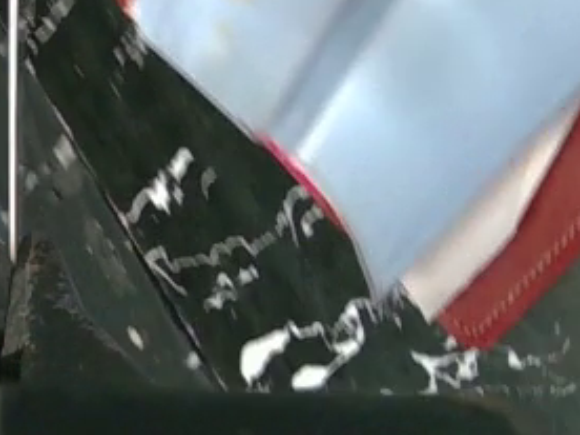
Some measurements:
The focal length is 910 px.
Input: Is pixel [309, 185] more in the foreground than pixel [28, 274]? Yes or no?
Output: no
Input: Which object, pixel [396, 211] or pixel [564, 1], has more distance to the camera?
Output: pixel [396, 211]
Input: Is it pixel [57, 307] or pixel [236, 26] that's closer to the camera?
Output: pixel [57, 307]
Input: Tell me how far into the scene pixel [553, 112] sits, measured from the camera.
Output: 21.4 cm
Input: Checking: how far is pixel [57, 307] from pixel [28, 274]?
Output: 1.4 cm
